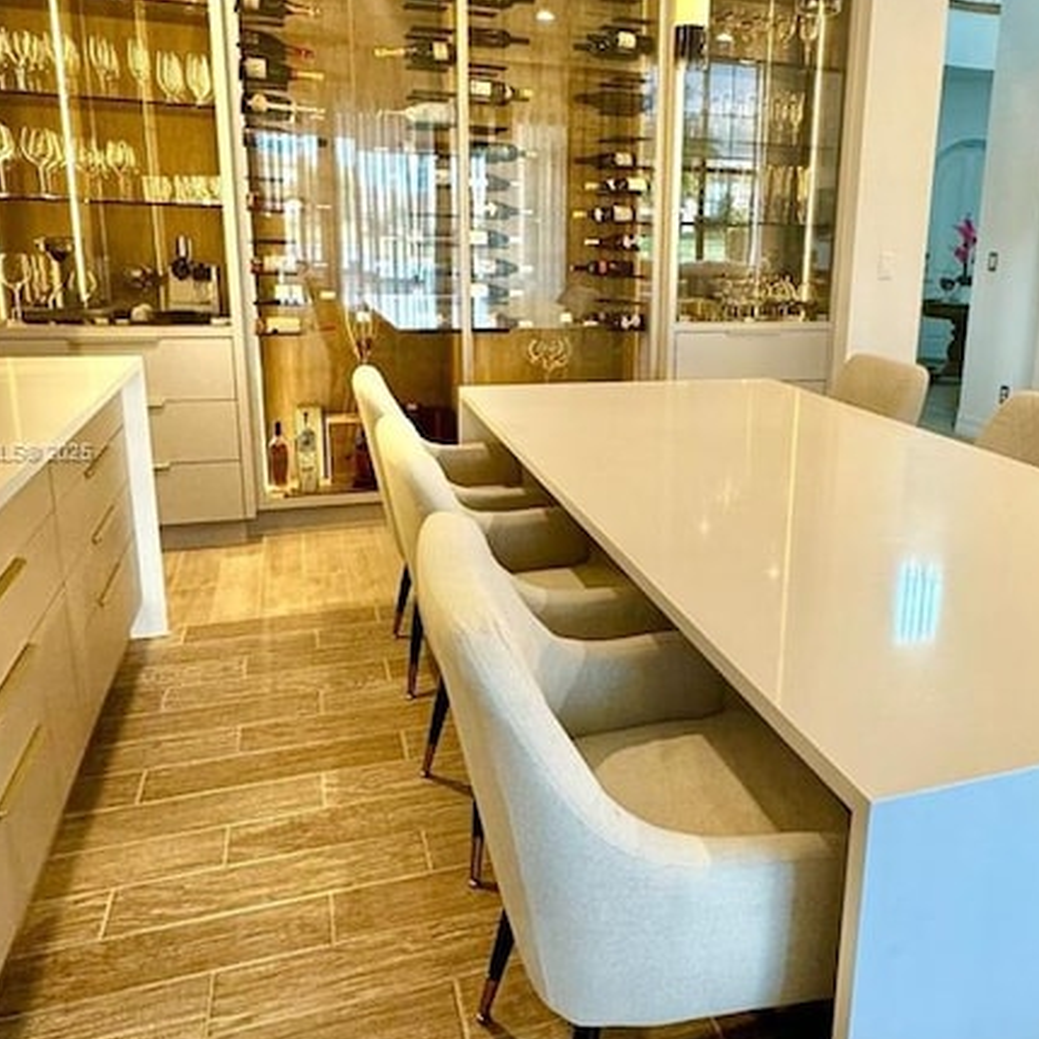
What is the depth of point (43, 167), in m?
3.31
